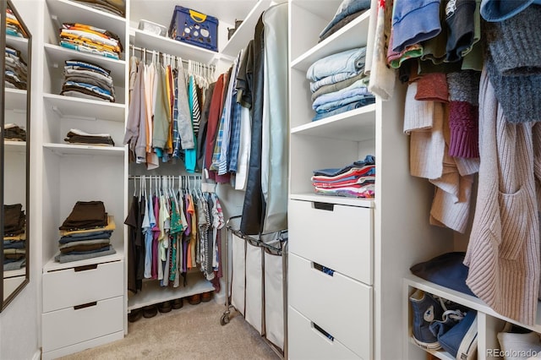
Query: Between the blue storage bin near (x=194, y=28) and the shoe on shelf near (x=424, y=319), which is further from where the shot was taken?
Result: blue storage bin
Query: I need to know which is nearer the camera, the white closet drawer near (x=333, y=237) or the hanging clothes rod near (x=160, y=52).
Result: white closet drawer
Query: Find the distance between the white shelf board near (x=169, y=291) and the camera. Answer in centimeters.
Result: 253
